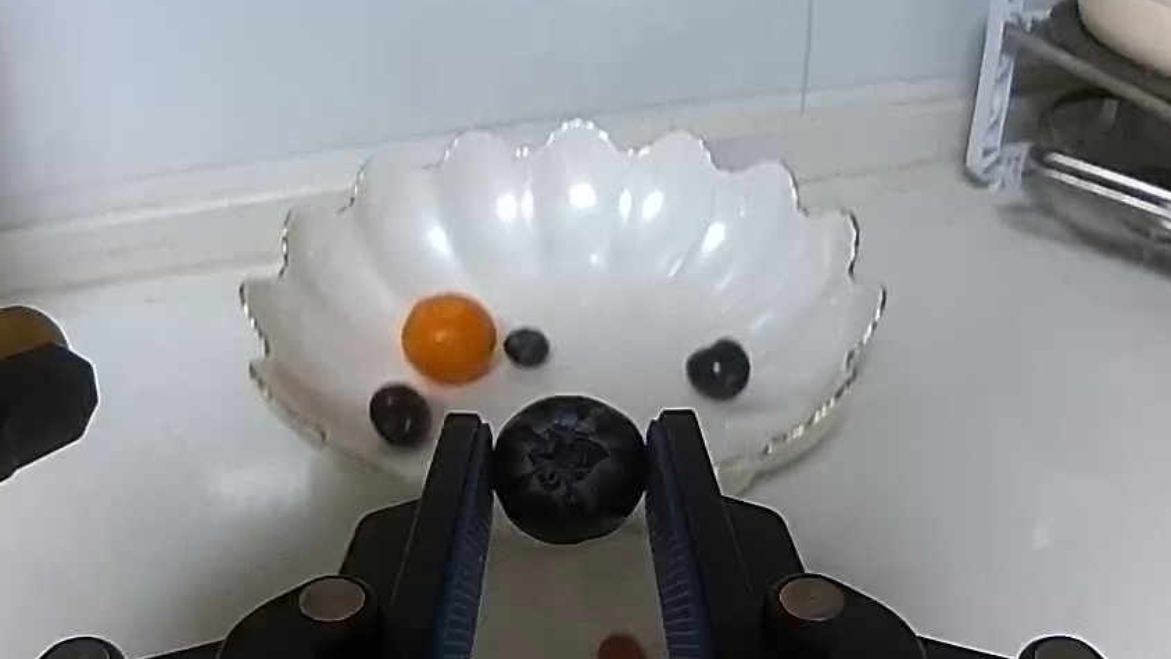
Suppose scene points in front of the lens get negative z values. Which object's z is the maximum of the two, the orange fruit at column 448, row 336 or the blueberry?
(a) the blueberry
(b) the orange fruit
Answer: a
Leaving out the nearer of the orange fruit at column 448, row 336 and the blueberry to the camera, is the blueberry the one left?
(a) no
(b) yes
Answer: a
